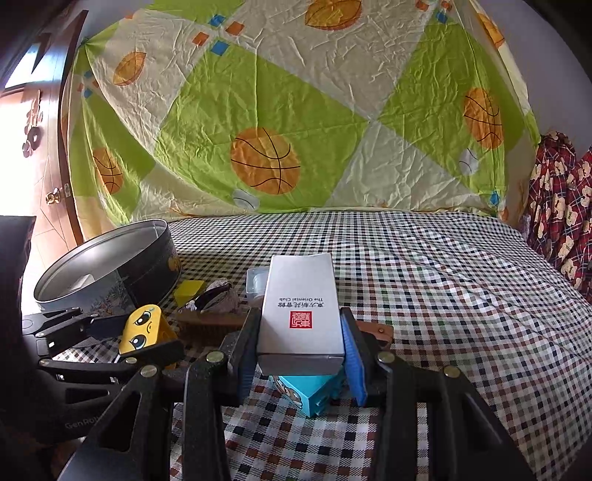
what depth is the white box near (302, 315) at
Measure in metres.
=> Around 0.111 metres.
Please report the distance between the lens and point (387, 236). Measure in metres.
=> About 0.378 metres from the camera.
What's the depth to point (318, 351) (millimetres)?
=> Maybe 94 millimetres.
